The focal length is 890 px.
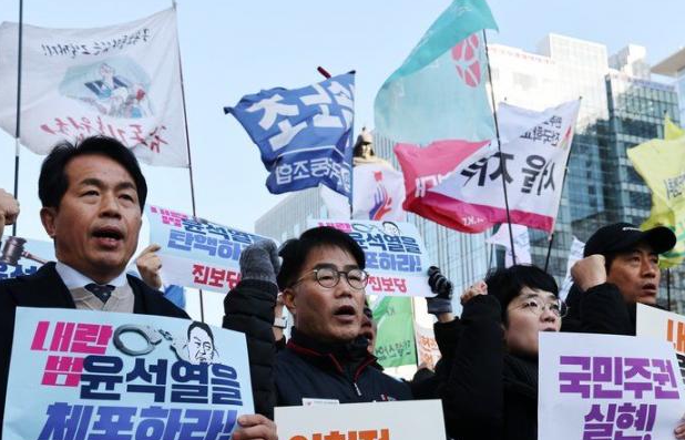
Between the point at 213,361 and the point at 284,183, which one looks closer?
the point at 213,361

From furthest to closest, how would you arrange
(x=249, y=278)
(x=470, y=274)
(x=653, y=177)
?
(x=470, y=274) → (x=653, y=177) → (x=249, y=278)

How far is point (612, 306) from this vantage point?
11.8 ft

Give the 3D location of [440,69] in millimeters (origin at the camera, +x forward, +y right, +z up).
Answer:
(9285, 1022, 1570)

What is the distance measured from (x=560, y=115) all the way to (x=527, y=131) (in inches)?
16.9

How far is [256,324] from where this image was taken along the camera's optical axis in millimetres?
2545

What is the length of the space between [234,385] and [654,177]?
9.10 m

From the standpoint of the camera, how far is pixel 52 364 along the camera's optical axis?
2209 mm

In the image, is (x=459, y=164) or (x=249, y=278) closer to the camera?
(x=249, y=278)

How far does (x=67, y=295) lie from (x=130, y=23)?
7216mm

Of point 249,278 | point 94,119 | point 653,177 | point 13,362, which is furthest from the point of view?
point 653,177

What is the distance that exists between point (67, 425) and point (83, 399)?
2.9 inches

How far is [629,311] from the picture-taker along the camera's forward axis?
155 inches

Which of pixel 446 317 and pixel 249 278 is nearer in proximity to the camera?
pixel 249 278

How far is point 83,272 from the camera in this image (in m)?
2.56

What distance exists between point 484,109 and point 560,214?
232 ft

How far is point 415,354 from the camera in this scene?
11.2m

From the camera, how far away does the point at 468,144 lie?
9037 millimetres

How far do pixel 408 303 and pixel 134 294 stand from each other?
9.29m

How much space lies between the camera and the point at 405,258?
22.2 feet

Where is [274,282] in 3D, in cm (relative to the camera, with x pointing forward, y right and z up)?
(267, -20, -19)

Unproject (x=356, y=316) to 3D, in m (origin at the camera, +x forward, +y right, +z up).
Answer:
(3.23, 0.05, -0.35)

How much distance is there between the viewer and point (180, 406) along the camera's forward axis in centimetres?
228
